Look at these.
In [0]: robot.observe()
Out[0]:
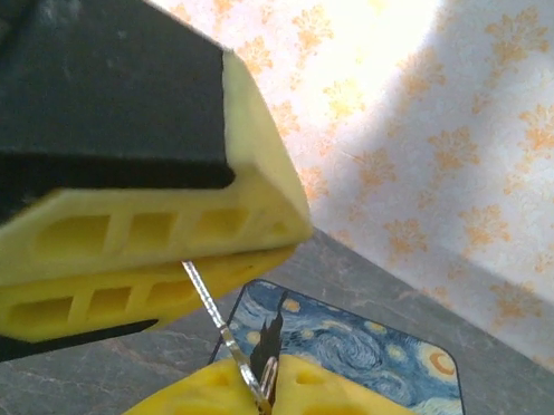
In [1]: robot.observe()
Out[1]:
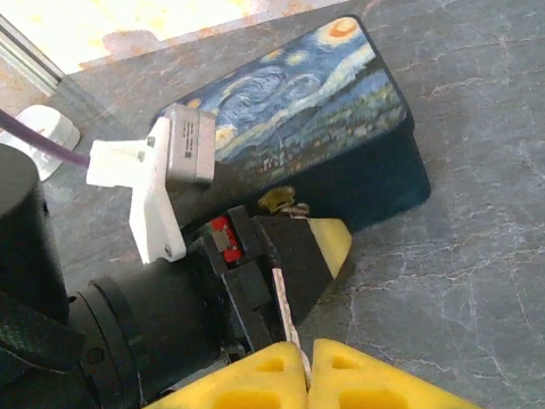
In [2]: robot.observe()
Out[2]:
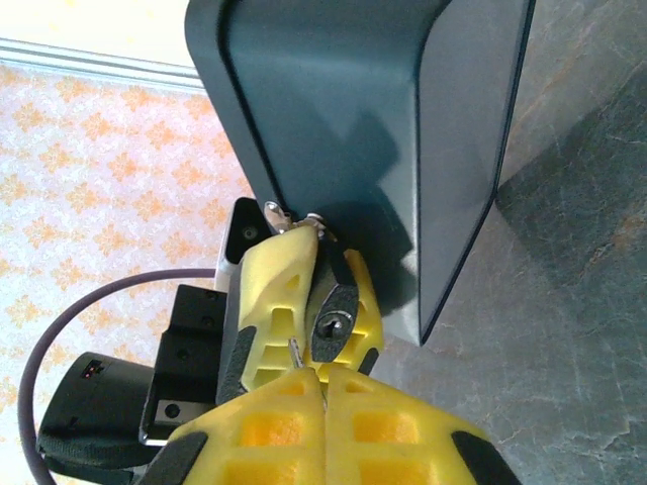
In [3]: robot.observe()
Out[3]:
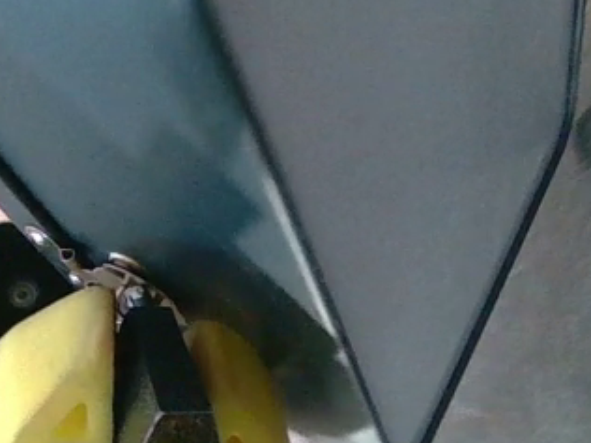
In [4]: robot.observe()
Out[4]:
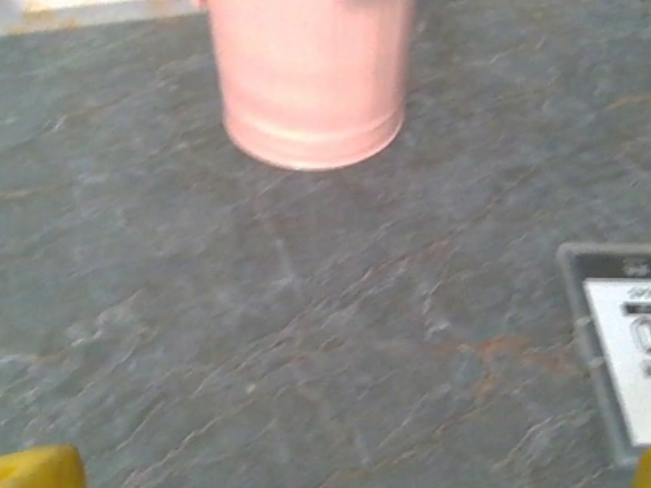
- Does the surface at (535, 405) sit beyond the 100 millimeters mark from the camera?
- yes
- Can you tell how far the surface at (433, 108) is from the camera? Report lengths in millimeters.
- It's roughly 313 millimeters from the lens.
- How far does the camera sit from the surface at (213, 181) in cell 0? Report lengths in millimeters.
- Approximately 66 millimeters.
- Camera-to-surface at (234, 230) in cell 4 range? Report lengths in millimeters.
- I'd say 260 millimeters.
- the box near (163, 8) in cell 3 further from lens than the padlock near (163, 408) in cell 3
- no
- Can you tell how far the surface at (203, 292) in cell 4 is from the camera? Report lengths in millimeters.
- Estimated at 239 millimeters.
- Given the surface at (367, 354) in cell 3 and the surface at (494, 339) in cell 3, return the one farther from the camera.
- My answer is the surface at (494, 339) in cell 3.
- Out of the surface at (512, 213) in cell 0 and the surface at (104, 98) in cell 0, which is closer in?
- The closer one is the surface at (104, 98) in cell 0.
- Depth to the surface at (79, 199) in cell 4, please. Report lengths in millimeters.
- The depth is 271 millimeters.
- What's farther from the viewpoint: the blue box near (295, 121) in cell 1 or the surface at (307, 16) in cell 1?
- That would be the surface at (307, 16) in cell 1.
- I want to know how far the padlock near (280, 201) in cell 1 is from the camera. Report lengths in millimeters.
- Around 255 millimeters.
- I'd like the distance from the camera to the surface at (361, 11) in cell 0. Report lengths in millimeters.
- About 502 millimeters.
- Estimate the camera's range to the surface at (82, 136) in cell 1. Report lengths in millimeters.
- It's 593 millimeters away.
